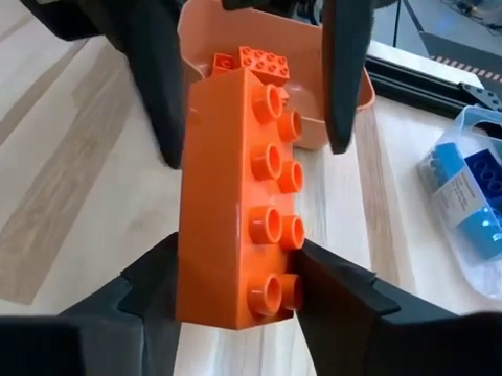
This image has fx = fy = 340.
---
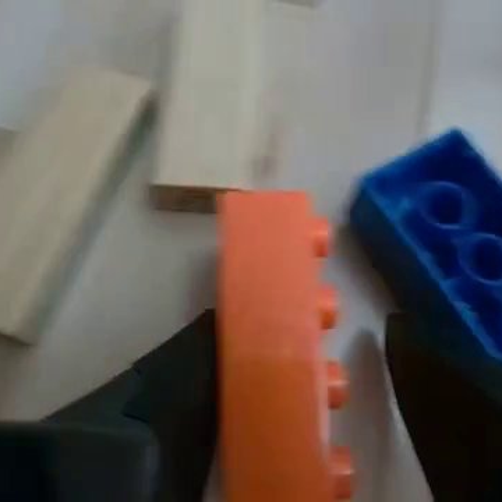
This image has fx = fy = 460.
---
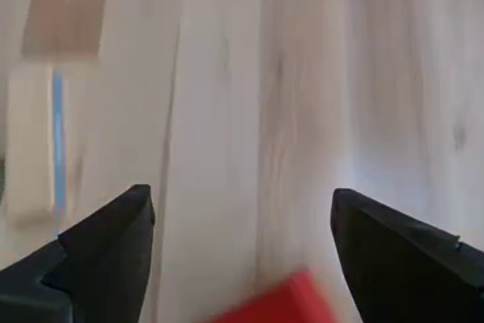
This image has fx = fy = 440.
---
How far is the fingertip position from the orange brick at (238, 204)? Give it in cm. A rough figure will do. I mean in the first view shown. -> approx. 3 cm
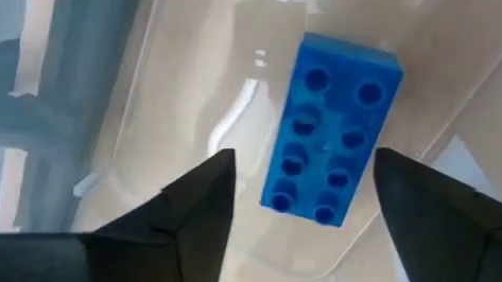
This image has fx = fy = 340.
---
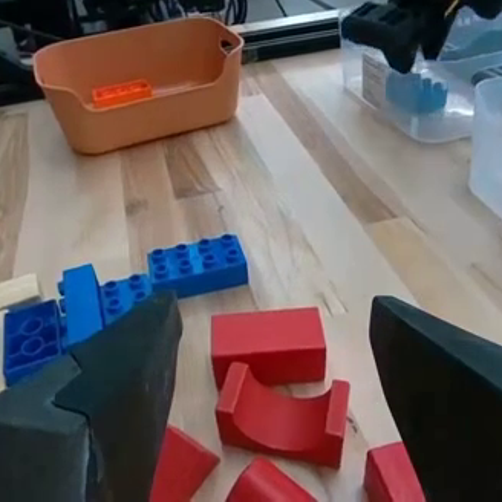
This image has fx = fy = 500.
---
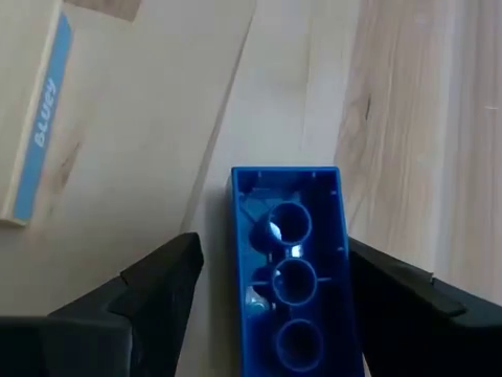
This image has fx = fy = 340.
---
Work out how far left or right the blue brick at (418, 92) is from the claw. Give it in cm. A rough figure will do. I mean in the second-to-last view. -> right 15 cm
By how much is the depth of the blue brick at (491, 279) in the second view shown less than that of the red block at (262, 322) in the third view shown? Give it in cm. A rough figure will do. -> 6 cm
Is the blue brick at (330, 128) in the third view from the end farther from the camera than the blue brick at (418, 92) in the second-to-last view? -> no
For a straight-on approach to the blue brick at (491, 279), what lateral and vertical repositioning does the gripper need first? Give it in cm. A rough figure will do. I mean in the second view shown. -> right 4 cm, up 1 cm
